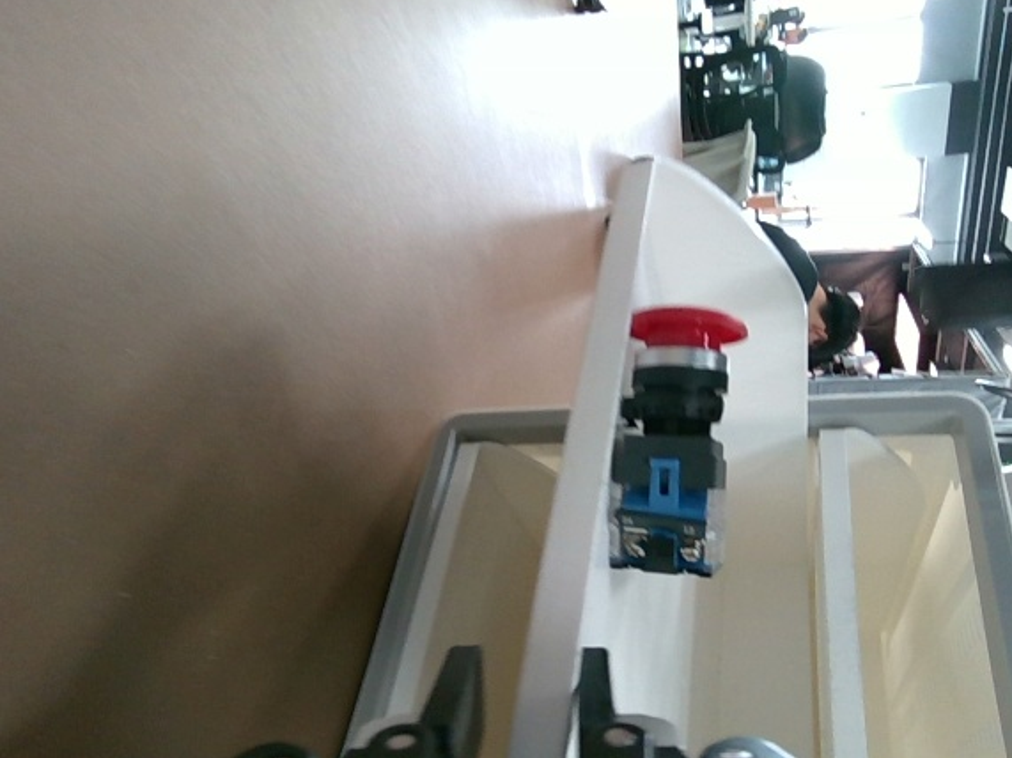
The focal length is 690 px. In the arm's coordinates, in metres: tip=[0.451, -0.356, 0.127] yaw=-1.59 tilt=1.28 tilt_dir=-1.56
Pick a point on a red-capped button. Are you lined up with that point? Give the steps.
Red-capped button: pixel (674, 457)
Where the gripper would land, going straight down: (101, 634)
Offset right in the picture: about 0.046 m
Offset up in the picture: about 0.051 m
Picture right, in the arm's axes = (cos(yaw), sin(yaw)) = (cos(-1.59), sin(-1.59)) = (-0.019, -1.000)
Picture up, in the arm's axes = (-sin(yaw), cos(yaw)) = (1.000, -0.019)
Move = offset right * picture right + offset up * picture up = 0.046 * (-0.019, -1.000) + 0.051 * (1.000, -0.019) = (0.050, -0.047) m
Target = tip + move = (0.451, -0.356) + (0.050, -0.047) = (0.501, -0.403) m
Distance to move = sqrt(0.050^2 + (-0.047)^2) = 0.069 m
Lined up (within 0.02 m)? 0.069 >= 0.02, so no
